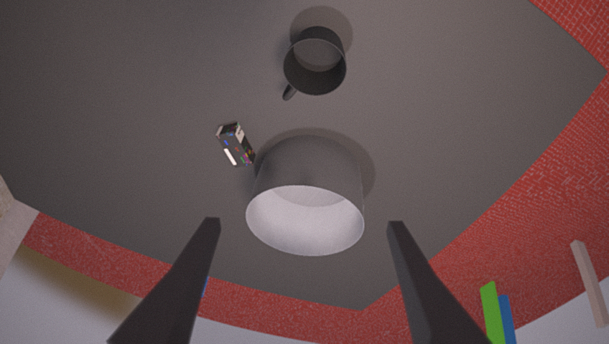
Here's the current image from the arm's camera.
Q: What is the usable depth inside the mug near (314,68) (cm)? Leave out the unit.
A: 6.4
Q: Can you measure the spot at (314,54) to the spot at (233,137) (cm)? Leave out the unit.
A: 21.1
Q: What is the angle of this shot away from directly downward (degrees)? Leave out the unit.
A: 45
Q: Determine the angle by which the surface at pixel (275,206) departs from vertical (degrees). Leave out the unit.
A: 3
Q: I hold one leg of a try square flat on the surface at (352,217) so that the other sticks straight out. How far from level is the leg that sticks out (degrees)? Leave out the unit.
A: 2
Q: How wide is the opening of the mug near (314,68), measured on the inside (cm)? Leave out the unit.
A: 8.4
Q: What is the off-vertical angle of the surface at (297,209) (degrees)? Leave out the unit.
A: 4
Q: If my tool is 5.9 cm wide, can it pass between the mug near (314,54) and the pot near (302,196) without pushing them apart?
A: yes
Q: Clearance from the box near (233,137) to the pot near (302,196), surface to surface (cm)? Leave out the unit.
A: 1.6
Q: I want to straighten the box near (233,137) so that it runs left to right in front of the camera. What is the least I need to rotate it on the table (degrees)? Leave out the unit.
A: 71
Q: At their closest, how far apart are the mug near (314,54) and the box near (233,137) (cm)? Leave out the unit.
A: 12.5
